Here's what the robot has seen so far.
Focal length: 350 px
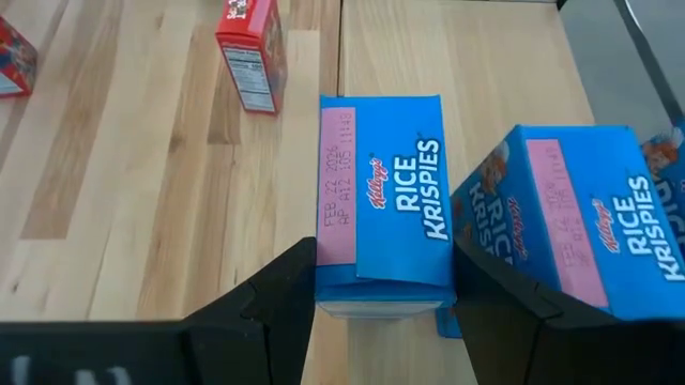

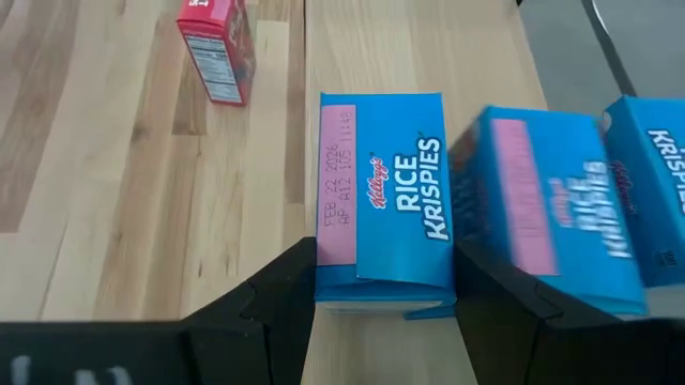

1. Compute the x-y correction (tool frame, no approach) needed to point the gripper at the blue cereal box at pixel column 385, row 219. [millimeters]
1 mm right / 13 mm up.
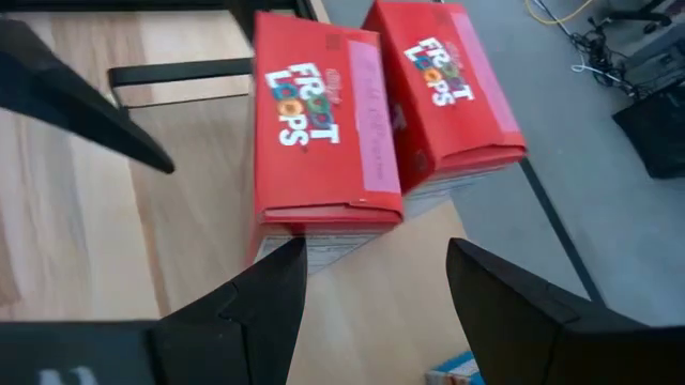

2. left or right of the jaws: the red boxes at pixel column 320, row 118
Left.
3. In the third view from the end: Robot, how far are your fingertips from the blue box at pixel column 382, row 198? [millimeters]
18 mm.
